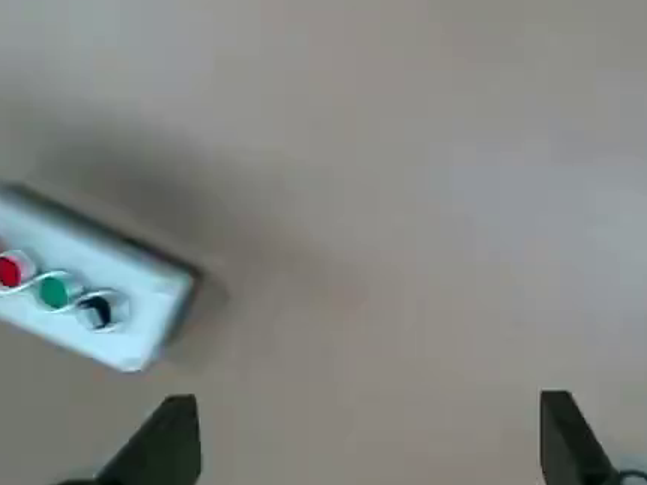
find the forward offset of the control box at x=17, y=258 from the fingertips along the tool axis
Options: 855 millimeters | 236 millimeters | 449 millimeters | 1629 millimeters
236 millimeters
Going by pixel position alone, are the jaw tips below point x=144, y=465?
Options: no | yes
no
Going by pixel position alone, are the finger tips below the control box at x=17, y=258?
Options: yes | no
yes
